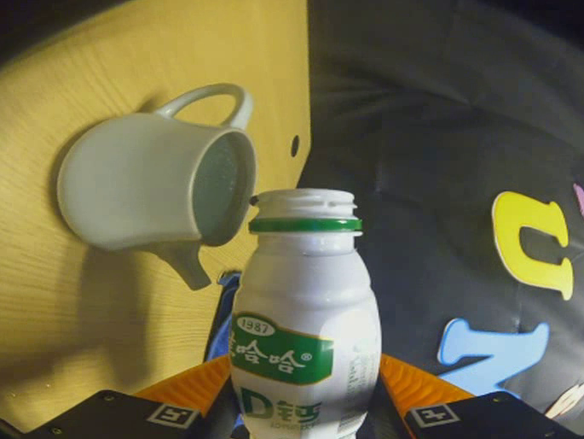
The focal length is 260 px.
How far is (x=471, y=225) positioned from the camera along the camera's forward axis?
20.68 inches

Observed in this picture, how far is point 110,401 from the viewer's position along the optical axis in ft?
0.16

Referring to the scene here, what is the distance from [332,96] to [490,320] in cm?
74.6

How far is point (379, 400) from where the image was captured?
0.08 meters

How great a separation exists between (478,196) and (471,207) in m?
0.04

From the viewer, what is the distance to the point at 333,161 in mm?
627

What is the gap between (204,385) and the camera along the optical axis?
0.08 m

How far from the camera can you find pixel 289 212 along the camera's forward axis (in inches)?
3.41

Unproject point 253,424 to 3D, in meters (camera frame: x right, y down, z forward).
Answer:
(-0.018, 0.103, 0.080)

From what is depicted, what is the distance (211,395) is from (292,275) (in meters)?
0.07

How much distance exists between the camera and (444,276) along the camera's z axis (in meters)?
0.48

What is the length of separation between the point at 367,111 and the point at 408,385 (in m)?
0.66

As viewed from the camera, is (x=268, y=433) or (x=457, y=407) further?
(x=268, y=433)

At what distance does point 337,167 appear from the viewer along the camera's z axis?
62.5 cm

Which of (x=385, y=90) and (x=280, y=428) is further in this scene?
(x=385, y=90)

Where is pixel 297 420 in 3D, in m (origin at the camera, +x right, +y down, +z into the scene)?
(0.003, 0.087, 0.070)

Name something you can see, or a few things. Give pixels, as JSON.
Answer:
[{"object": "water bottle", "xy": [304, 343]}, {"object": "teapot", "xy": [150, 177]}]

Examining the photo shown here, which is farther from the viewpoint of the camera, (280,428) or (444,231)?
(444,231)
